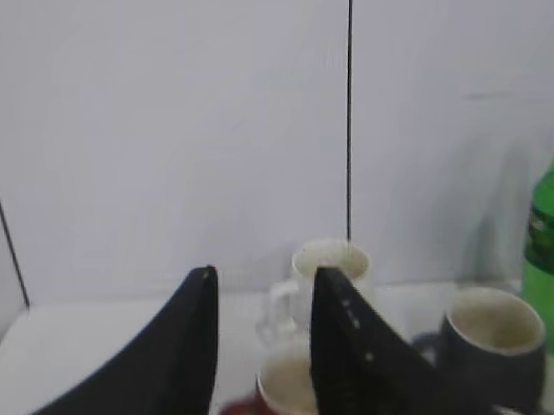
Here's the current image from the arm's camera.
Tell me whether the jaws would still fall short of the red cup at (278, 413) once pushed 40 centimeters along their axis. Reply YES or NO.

NO.

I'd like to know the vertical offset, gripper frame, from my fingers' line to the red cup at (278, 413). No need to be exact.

22 centimeters down relative to the gripper axis.

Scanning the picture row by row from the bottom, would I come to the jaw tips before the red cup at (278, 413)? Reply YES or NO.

NO.

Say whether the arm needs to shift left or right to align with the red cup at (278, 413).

I'd say right.

